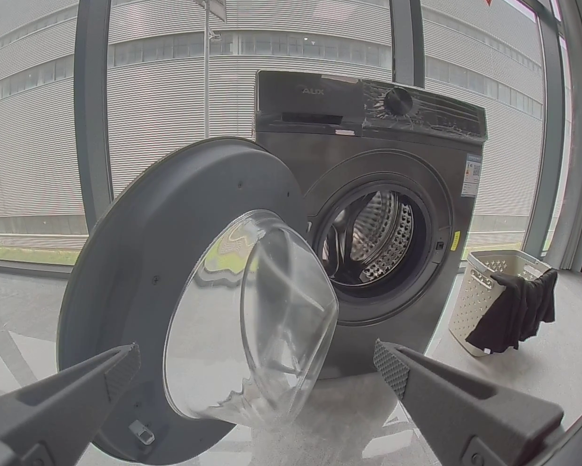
Say how far the open door @ x=195, y=287 is from the spot at x=282, y=102.
1. 37.1 centimetres 2. 147.4 centimetres 3. 73.9 centimetres
1. 37.1 centimetres
Is it more than 49 centimetres from the camera to the open door @ x=195, y=287?
1. No 2. Yes
1. No
Guess how far the spot at x=282, y=102 is from the lens.
1. 19.6 centimetres 2. 13.3 centimetres 3. 42.2 centimetres 4. 28.8 centimetres
3. 42.2 centimetres
Determine the distance from the spot at x=422, y=39 to the spot at x=320, y=294.
1. 57.2 centimetres 2. 269.0 centimetres 3. 124.1 centimetres
3. 124.1 centimetres
Is the spot at x=431, y=217 less than 80 centimetres out from the lens?
1. No 2. Yes
2. Yes
Order the spot at x=320, y=294 and the spot at x=372, y=186 by distance to the camera: which is closest?
1. the spot at x=372, y=186 2. the spot at x=320, y=294
2. the spot at x=320, y=294
